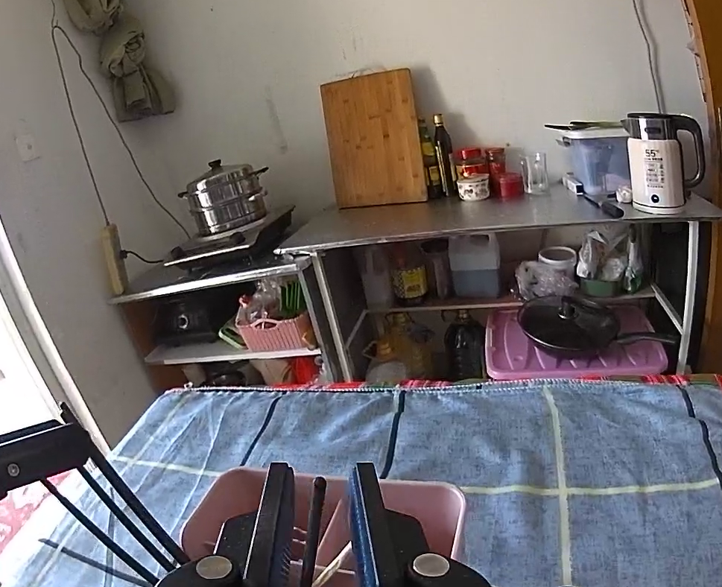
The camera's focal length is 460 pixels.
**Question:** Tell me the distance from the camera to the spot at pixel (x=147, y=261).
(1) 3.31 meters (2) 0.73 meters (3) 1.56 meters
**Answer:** (3) 1.56 meters

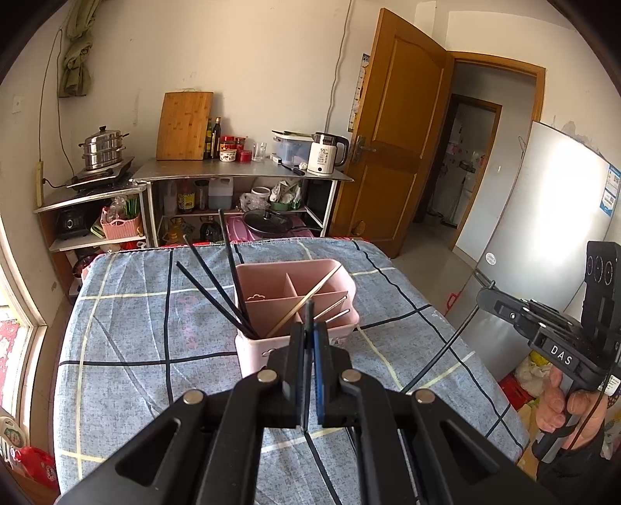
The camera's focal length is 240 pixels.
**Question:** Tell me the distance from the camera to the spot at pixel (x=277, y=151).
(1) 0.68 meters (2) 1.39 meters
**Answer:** (2) 1.39 meters

